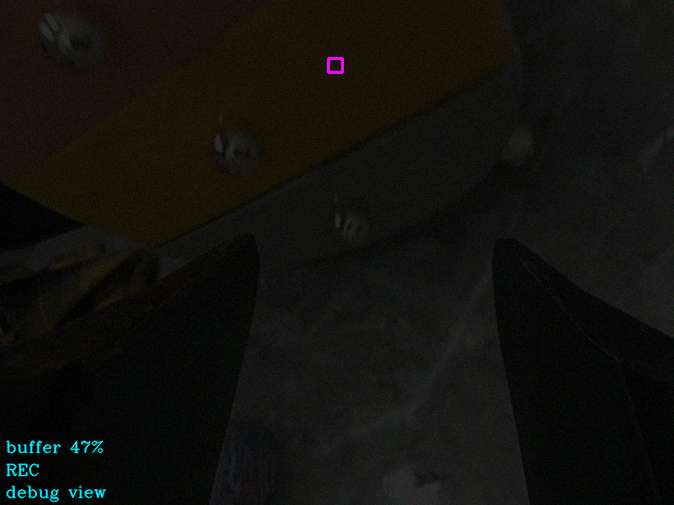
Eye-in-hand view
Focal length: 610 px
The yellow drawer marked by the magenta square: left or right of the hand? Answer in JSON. {"answer": "left"}
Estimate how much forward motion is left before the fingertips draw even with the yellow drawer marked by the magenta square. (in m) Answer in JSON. {"answer_m": 0.093}
